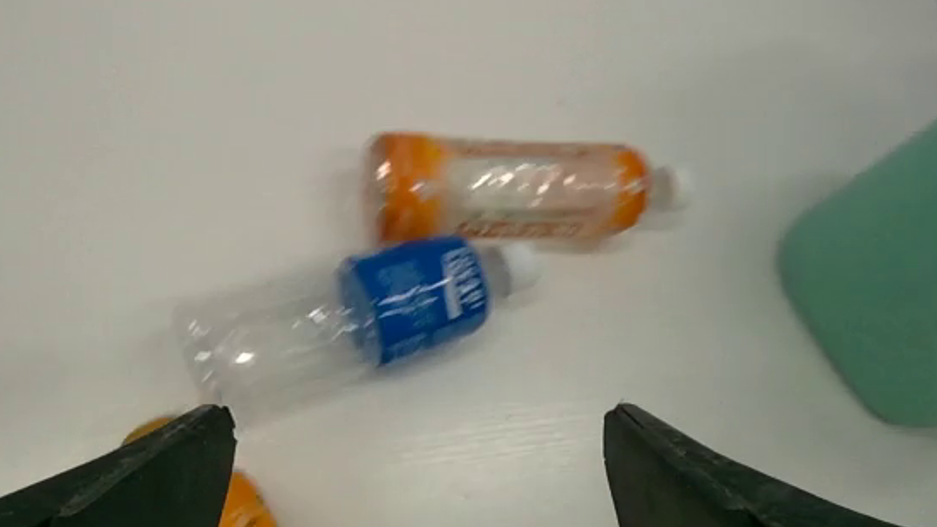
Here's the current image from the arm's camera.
Operator: how far r the fingers from the orange juice bottle @ (x=477, y=190)
Robot: Approximately 0.258 meters.
Operator: In this image, is the white cap @ (x=521, y=260) less than 0.1 meters from the tips of the fingers? Reply YES or NO.
Robot: NO
